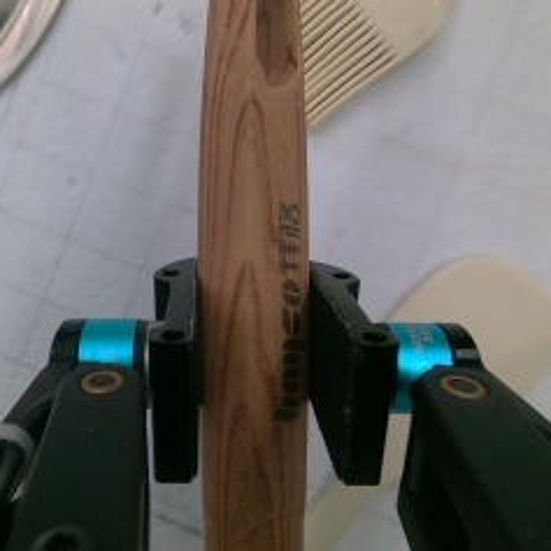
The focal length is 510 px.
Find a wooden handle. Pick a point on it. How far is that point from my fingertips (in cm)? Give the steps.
Where the fingertips would meet: pixel (245, 311), depth ≈ 11.4 cm
Wooden handle: pixel (252, 180), depth ≈ 8.7 cm
Forward = object depth − fingertip depth = 8.7 − 11.4 = -2.7 cm
Right of the fingertips ≈ -0.1 cm
Down from the fingertips ≈ -2.4 cm
Straight-line distance = √(forward² + right² + down²) = √((-2.7)² + (-0.1)² + (-2.4)²) = 3.6 cm
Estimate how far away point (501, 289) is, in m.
0.140
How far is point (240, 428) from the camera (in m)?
0.088
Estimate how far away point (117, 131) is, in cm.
14.6
